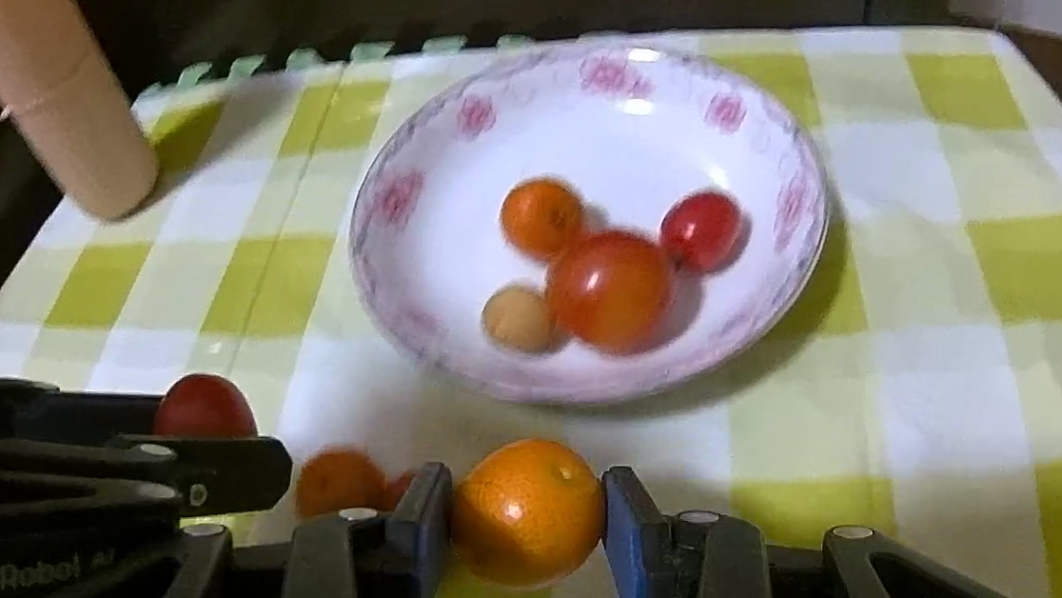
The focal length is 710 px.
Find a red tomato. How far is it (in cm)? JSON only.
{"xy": [698, 234], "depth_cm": 24.6}
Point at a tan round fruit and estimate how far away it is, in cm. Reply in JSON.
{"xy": [519, 320], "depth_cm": 23.7}
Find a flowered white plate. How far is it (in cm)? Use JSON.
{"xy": [640, 127], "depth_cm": 30.4}
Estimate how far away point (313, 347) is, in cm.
27.8
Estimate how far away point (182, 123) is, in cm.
39.1
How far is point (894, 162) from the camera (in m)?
0.277
